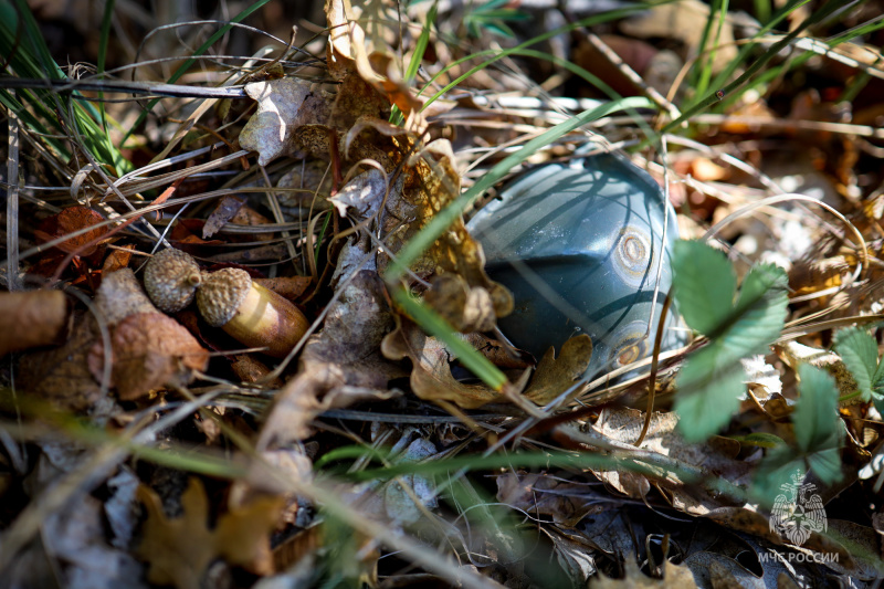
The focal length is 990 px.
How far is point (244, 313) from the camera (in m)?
0.262
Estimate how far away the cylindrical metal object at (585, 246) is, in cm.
27.5
